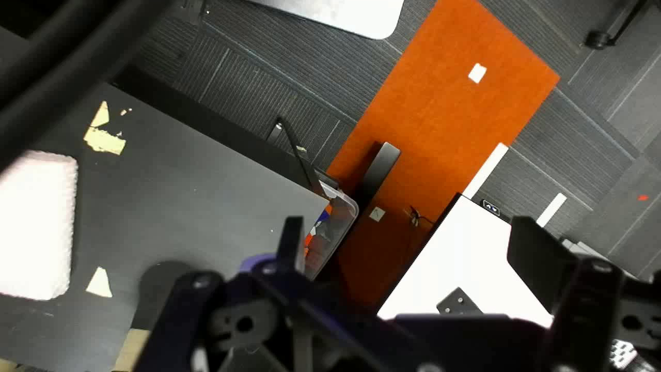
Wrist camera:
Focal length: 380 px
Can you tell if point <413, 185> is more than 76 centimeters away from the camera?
Yes
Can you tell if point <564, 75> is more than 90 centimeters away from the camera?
Yes
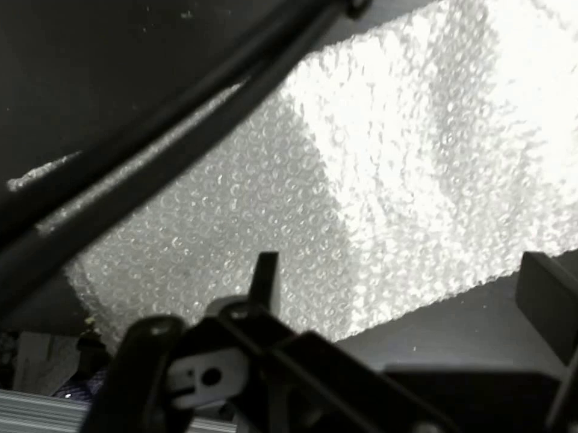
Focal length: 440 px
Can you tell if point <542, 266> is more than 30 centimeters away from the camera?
No
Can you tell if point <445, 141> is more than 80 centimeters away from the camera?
No
